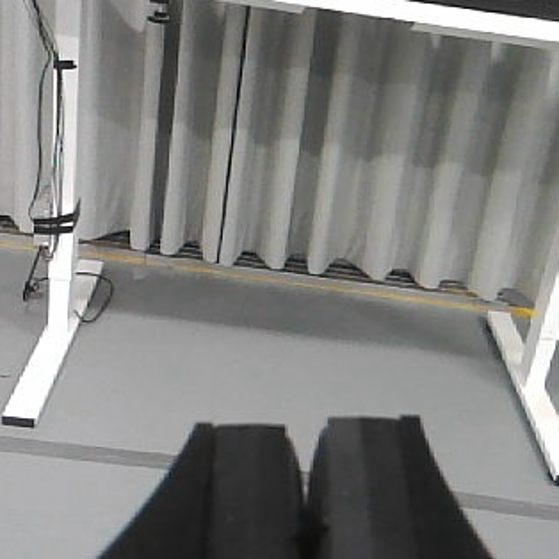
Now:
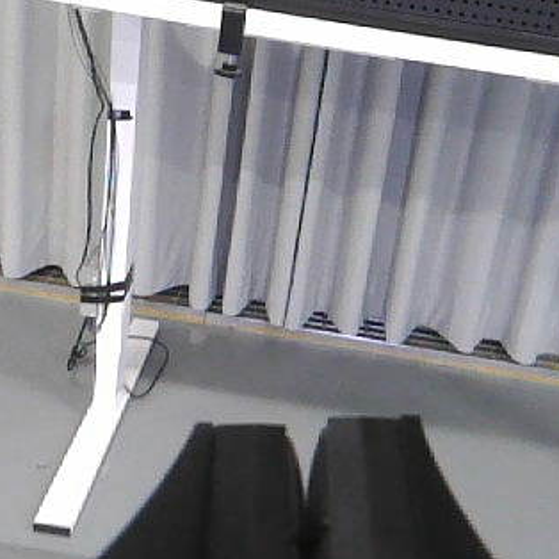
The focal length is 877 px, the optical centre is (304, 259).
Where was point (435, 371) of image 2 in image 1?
[352, 298]
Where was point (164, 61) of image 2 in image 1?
[101, 25]
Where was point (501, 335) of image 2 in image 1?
[408, 265]
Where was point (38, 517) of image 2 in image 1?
[5, 412]
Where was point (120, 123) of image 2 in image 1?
[65, 72]
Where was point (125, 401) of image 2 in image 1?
[76, 324]
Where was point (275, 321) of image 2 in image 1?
[209, 259]
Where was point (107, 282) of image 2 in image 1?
[58, 214]
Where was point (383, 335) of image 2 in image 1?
[306, 269]
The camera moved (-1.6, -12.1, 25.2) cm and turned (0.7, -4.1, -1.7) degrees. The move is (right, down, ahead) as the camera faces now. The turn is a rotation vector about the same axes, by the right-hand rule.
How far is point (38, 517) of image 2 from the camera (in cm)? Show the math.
Same point in image 1: (5, 412)
Lens distortion: small
Without the rotation = (5, 412) rotated by (-0.7, 4.1, 1.7) degrees = (69, 412)
Disparity in y = 412 - 517 = -105 px
Pixels from centre = 412 - 259 = 153 px
Depth = (focal length * move down - pixels from centre * move ahead) / disparity = (877 * (-12.1) - 153 * 25.2) / (-105) = (-10611.7 - 3855.6) / (-105) = -14467.3 / (-105) = 137.8 cm
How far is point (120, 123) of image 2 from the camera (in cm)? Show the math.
Same point in image 1: (65, 72)
Lens distortion: small
Without the rotation = (65, 72) rotated by (-0.7, 4.1, 1.7) degrees = (137, 80)
Disparity in y = 80 - 123 = -43 px
Pixels from centre = 80 - 259 = -179 px
Depth = (focal length * move down - pixels from centre * move ahead) / disparity = (877 * (-12.1) - (-179) * 25.2) / (-43) = (-10611.7 - (-4510.8)) / (-43) = -6100.9 / (-43) = 141.9 cm
